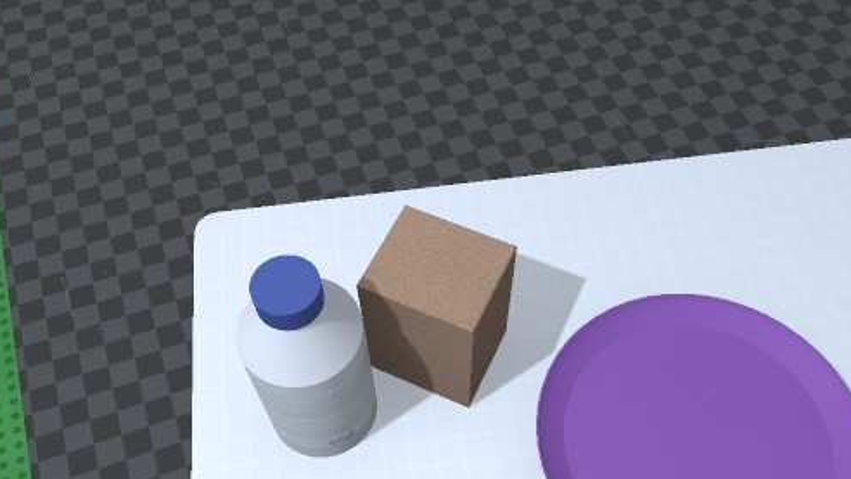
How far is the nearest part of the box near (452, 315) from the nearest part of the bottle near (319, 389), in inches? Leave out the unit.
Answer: 0.2
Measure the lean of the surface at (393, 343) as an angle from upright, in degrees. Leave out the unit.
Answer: 0
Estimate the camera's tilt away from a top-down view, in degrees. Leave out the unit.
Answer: 35
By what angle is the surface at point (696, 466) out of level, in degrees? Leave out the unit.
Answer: 0
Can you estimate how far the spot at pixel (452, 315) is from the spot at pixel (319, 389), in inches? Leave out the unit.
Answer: 2.7
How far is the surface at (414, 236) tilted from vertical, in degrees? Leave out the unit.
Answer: 90
